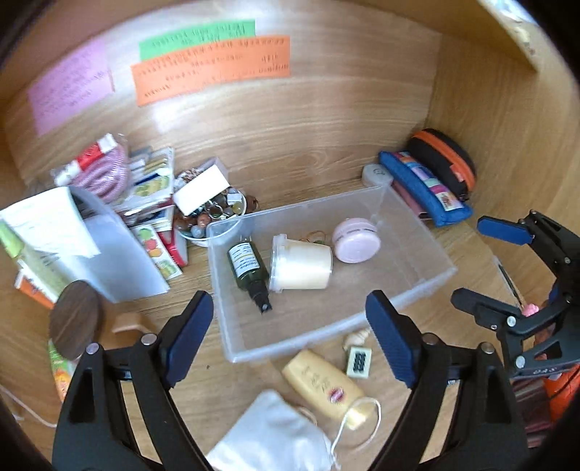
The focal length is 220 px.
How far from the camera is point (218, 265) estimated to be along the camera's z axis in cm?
24.5

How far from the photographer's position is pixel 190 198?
259 mm

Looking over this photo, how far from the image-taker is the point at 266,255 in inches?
12.29

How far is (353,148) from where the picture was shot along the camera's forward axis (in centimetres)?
38.7

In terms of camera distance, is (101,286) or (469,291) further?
(101,286)

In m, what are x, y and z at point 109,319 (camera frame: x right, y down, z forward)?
(-0.168, 0.080, 0.146)

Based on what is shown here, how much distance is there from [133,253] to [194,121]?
0.622 ft

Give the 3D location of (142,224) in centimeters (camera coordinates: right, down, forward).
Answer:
(-16.9, -1.2, 21.5)

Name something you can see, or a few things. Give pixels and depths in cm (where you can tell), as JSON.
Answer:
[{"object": "white box", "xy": [199, 188], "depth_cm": 25.6}, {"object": "clear bin", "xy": [417, 279]}]

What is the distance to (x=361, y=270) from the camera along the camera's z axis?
297 millimetres

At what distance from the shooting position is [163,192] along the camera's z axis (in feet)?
0.68

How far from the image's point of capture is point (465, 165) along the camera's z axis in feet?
0.94

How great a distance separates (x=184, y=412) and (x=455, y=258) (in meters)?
0.46

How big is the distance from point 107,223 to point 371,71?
426 mm

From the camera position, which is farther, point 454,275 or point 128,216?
point 454,275

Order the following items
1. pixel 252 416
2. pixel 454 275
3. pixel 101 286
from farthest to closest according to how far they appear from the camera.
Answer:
pixel 454 275
pixel 101 286
pixel 252 416

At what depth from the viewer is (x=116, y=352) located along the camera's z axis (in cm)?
5.9

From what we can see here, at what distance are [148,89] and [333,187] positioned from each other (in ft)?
1.18
